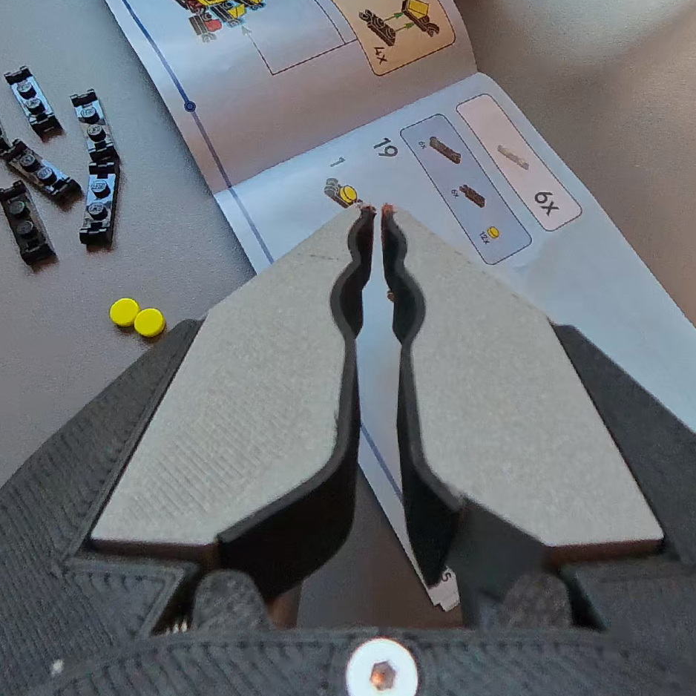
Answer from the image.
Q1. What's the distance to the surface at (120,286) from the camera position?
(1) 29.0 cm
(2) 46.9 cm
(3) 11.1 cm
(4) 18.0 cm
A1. (4)

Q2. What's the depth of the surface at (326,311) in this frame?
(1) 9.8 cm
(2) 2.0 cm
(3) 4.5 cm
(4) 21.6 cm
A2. (1)

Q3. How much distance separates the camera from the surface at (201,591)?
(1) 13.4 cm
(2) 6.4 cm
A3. (2)

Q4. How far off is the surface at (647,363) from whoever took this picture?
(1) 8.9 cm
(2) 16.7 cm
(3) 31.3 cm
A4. (2)

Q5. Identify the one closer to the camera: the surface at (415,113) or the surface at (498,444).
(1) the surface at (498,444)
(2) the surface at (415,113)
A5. (1)

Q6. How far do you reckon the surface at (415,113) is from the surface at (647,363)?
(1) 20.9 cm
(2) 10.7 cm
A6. (2)

